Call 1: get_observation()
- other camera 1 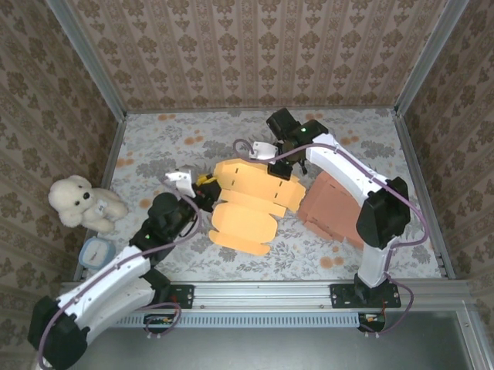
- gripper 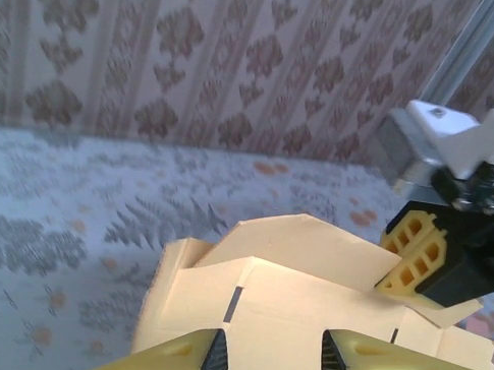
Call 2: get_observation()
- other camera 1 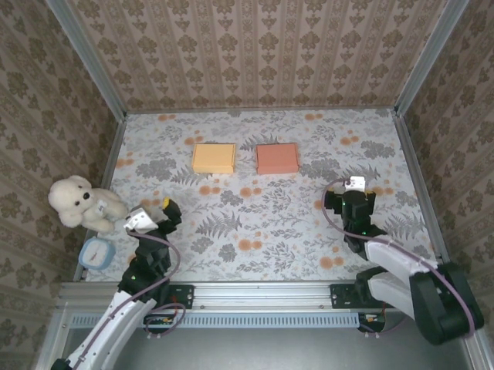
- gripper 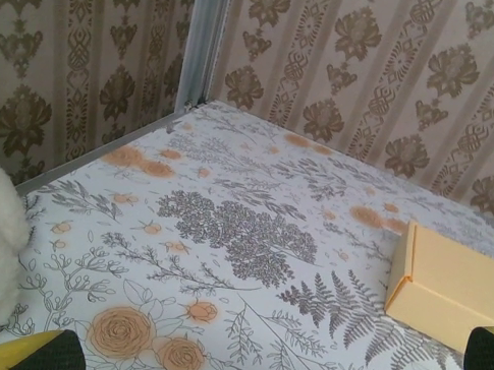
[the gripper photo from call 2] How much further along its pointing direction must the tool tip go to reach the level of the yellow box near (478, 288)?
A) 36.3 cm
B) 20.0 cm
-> B
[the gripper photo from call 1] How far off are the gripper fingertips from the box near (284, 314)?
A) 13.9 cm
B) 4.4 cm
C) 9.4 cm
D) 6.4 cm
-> A
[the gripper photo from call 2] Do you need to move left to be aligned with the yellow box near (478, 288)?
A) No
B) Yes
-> A
